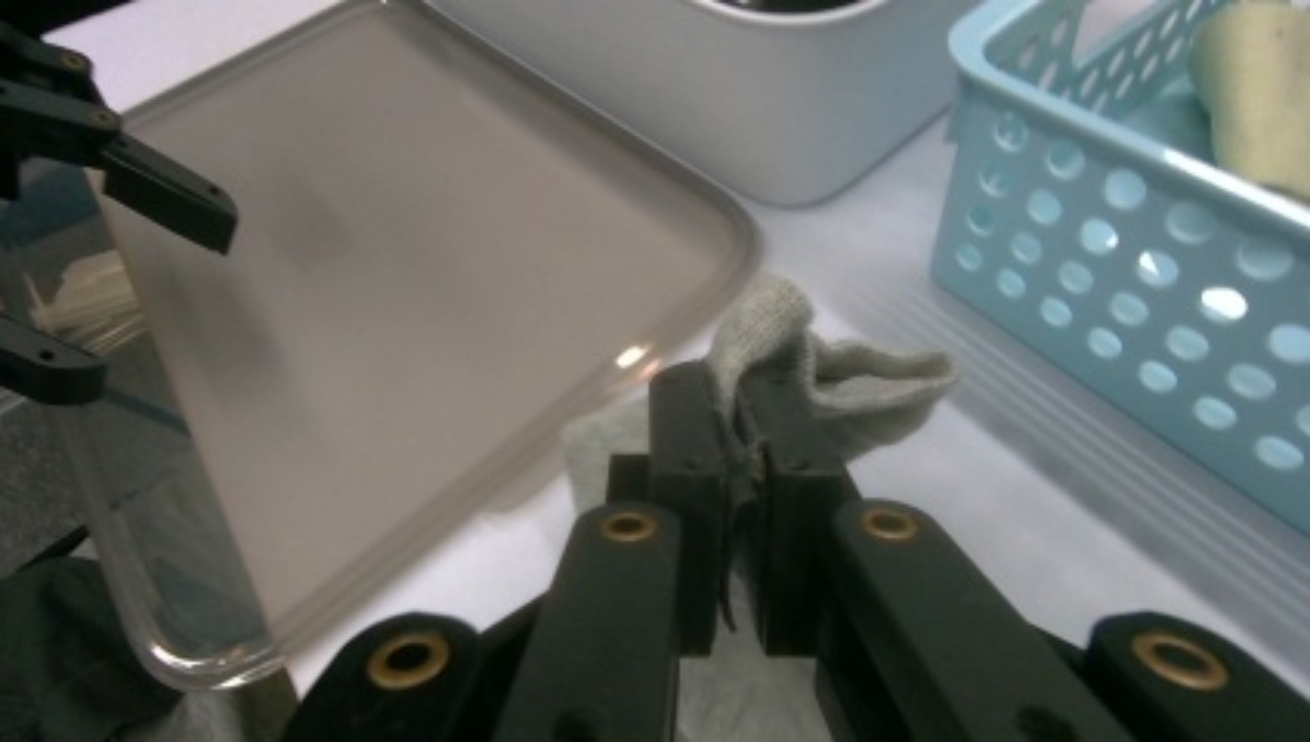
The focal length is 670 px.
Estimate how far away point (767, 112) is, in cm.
22.0
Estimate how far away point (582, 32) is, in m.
0.264
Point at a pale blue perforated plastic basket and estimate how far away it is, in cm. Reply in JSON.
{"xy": [1116, 251], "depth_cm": 16.3}
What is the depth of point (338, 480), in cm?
21.4
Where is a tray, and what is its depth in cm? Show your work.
Location: (483, 255)
Endpoints: (81, 472), (605, 120)
Size in the image = sqrt((605 - 81)^2 + (472 - 120)^2) = 631 px
True size: about 23.4 cm
Distance = focal length * true size / size in the image = 670 * 23.4 / 631 = 24.8 cm
